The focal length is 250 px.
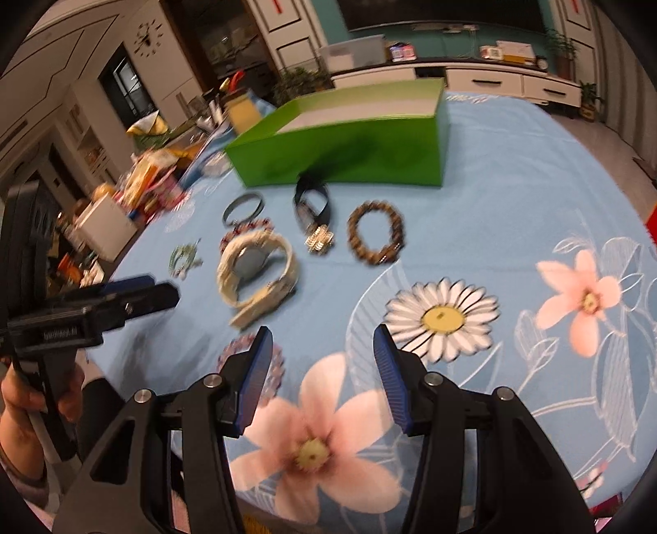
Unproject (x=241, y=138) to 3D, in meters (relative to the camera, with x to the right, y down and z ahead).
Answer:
(-0.124, -0.191, 0.326)

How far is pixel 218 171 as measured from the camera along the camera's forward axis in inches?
17.08

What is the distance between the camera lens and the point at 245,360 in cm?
8.9

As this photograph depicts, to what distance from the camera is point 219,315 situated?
0.205m

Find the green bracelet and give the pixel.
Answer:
[185, 256]

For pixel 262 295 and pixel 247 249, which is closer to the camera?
pixel 262 295

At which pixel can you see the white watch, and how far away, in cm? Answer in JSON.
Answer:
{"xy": [257, 275], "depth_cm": 22.0}

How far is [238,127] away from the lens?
1.602ft

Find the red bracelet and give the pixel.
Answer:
[246, 228]

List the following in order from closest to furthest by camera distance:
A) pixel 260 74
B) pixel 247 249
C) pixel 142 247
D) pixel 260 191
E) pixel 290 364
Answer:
1. pixel 290 364
2. pixel 247 249
3. pixel 260 191
4. pixel 142 247
5. pixel 260 74

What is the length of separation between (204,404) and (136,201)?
1.755 ft

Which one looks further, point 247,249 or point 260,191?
point 260,191

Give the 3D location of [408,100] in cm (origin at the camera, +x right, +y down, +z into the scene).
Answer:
(13.3, -26.4, 32.1)

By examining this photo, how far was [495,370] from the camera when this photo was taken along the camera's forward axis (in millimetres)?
110

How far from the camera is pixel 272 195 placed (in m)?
0.311

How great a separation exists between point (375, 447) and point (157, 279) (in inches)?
12.28

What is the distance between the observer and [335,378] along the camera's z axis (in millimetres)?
141

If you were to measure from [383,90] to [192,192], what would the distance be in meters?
0.404

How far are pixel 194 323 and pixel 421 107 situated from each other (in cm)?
42.4

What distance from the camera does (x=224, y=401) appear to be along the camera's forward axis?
0.225 feet
